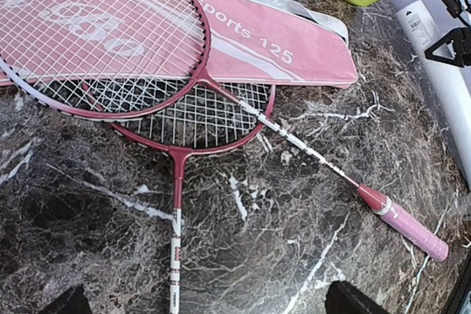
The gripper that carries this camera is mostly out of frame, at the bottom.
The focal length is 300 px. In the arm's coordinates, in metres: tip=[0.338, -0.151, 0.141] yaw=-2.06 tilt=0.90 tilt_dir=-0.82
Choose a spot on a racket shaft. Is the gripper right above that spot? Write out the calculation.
Racket shaft: pixel (174, 267)
Going straight down, the gripper lands at: (145, 285)
Offset right in the picture ≈ 0.018 m
Offset up in the picture ≈ 0.014 m
Picture right, in the arm's axes = (cos(yaw), sin(yaw)) = (cos(-2.06), sin(-2.06)) = (-0.470, -0.883)
Picture up, in the arm's axes = (-sin(yaw), cos(yaw)) = (0.883, -0.470)
Move = offset right * picture right + offset up * picture up = 0.018 * (-0.470, -0.883) + 0.014 * (0.883, -0.470) = (0.004, -0.022) m
New position = tip + move = (0.338, -0.151) + (0.004, -0.022) = (0.342, -0.173) m
Length of the move = sqrt(0.004^2 + (-0.022)^2) = 0.022 m
Lined up (within 0.02 m)? 0.022 >= 0.02, so no
